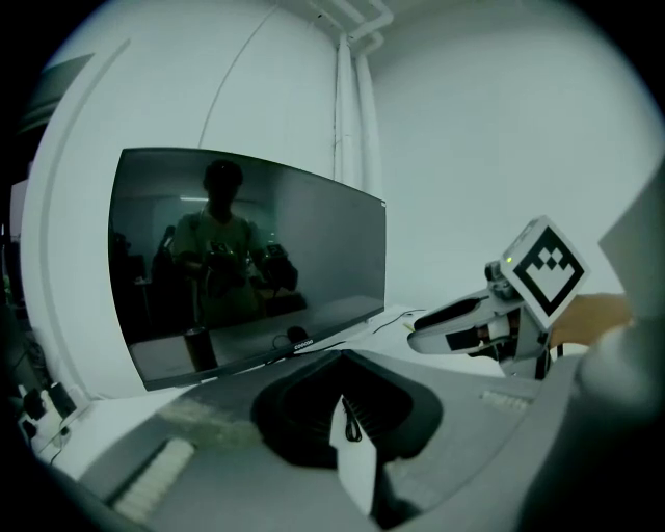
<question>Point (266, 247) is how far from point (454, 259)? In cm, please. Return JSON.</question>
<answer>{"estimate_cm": 82.0}</answer>
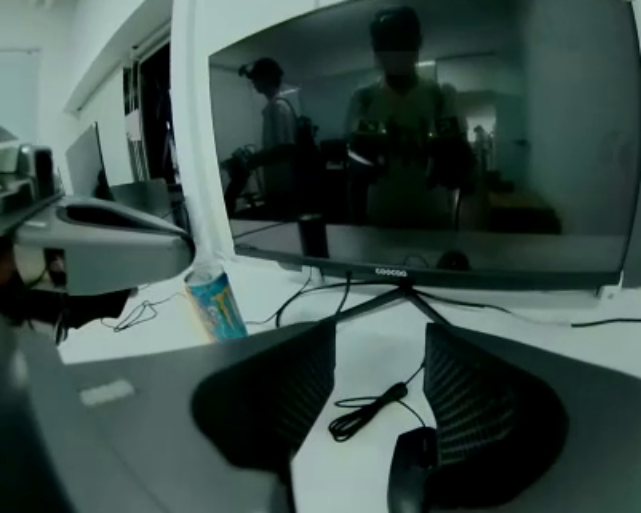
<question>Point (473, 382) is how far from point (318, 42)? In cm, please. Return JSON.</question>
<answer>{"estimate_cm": 34.9}</answer>
